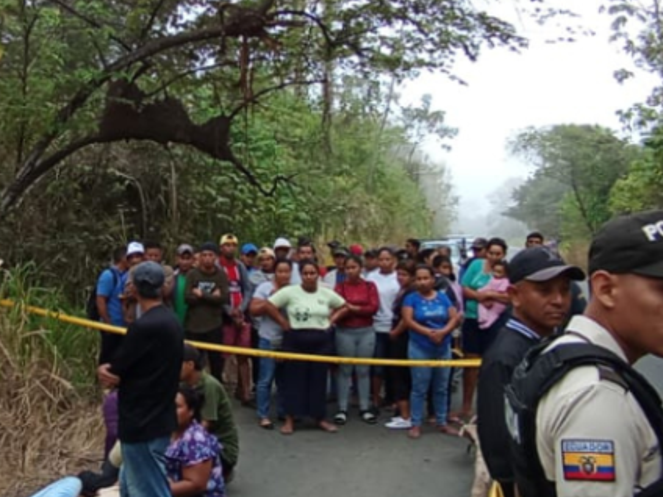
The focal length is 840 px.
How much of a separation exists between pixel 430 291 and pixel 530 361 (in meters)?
6.12

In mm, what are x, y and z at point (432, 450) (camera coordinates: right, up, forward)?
(761, -1635, 7163)

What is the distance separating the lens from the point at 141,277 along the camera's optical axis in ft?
14.5

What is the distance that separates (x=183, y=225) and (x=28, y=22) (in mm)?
3760

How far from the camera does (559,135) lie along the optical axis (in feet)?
136

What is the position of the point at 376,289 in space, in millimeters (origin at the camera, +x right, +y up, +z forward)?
(366, -382, 8165)

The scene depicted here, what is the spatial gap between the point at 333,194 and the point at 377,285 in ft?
39.9

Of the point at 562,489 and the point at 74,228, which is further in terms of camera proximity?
the point at 74,228

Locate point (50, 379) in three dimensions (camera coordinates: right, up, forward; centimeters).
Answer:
(-233, -108, 672)

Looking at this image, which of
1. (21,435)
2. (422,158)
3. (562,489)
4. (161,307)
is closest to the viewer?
(562,489)

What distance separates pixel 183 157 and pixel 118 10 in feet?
9.23

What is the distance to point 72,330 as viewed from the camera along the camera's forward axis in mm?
7867

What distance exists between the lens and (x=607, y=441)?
1687 mm

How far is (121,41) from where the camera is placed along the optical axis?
9579mm

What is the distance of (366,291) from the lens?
8.10 meters

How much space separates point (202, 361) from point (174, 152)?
6.19 meters

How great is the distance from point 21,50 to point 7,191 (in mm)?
1612

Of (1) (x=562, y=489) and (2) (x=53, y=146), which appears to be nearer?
(1) (x=562, y=489)

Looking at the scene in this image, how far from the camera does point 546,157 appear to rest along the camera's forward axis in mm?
44561

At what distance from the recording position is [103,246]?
34.5ft

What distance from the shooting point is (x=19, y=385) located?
625cm

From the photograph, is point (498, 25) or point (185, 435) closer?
point (185, 435)

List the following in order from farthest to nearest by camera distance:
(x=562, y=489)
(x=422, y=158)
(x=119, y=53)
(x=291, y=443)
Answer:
1. (x=422, y=158)
2. (x=119, y=53)
3. (x=291, y=443)
4. (x=562, y=489)
